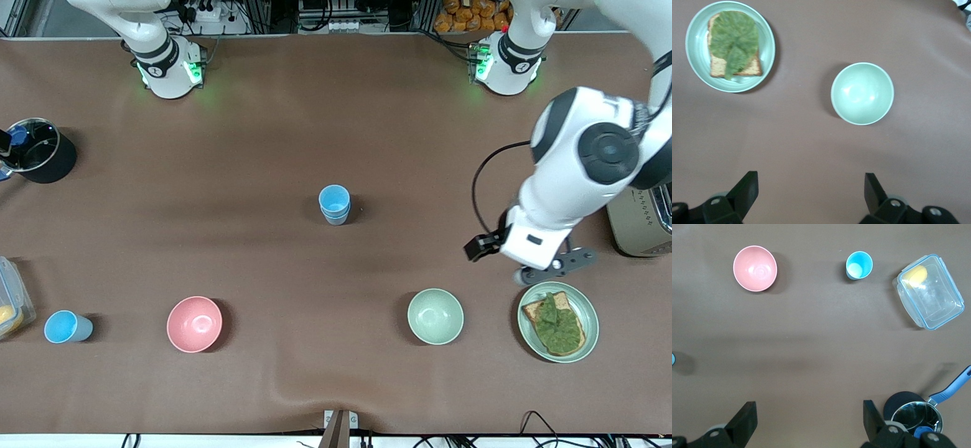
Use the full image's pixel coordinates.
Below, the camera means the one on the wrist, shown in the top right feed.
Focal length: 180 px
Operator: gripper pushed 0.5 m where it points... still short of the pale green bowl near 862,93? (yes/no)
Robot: No.
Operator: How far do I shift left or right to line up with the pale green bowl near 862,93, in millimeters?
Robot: Best guess: 104 mm to the right.
